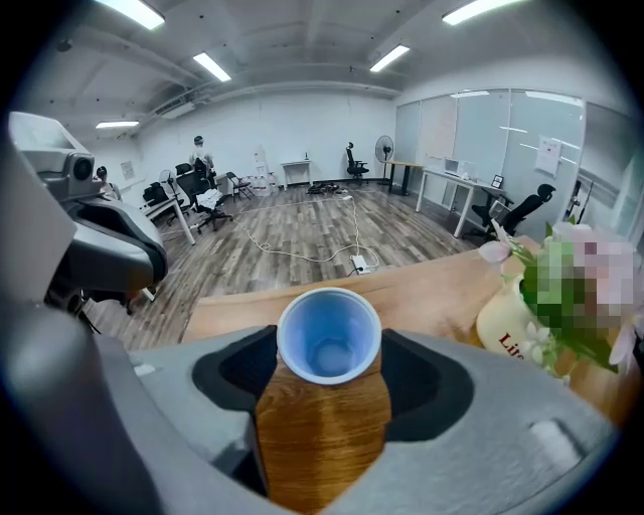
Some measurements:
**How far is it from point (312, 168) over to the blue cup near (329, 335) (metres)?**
roughly 4.69 m

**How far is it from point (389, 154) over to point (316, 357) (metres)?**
roughly 5.23 m

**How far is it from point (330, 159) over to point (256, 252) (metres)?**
roughly 3.69 m

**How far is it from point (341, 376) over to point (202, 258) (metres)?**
roughly 2.21 m

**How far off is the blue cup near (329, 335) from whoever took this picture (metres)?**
roughly 0.16 m

